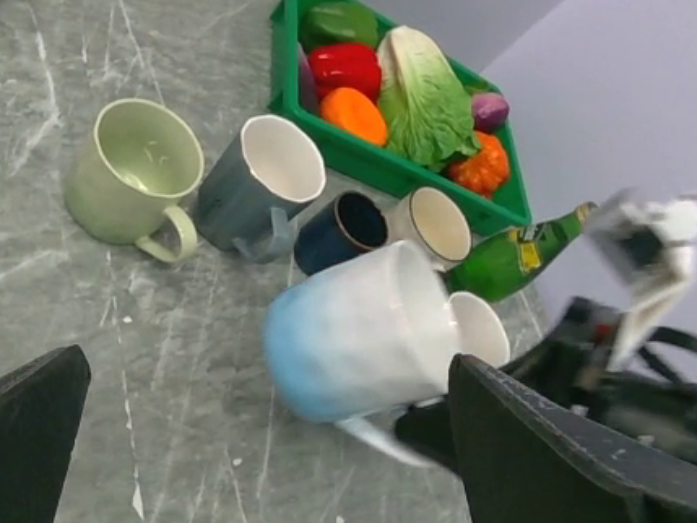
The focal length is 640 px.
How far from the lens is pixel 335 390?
0.336m

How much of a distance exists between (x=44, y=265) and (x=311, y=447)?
266 mm

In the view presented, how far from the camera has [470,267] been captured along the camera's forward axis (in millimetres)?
738

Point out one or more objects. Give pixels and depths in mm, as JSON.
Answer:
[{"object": "mug", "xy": [356, 332], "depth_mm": 324}]

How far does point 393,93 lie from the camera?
0.751m

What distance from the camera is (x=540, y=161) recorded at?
3.146ft

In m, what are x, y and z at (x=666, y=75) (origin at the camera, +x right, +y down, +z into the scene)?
(0.395, -0.231, 0.835)

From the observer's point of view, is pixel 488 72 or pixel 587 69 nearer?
pixel 587 69

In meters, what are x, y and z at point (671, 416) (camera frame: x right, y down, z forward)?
(0.141, 0.068, 0.286)

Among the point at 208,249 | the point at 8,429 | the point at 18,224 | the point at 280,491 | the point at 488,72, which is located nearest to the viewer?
the point at 8,429

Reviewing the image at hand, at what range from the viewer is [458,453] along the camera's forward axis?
0.141m

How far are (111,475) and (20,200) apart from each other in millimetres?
223

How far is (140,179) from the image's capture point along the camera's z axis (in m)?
0.534

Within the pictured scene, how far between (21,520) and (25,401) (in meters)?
0.021

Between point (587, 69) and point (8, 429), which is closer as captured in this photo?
point (8, 429)

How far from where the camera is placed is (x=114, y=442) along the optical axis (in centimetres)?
43.8

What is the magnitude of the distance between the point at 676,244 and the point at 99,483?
1.233ft

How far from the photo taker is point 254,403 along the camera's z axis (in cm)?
52.8
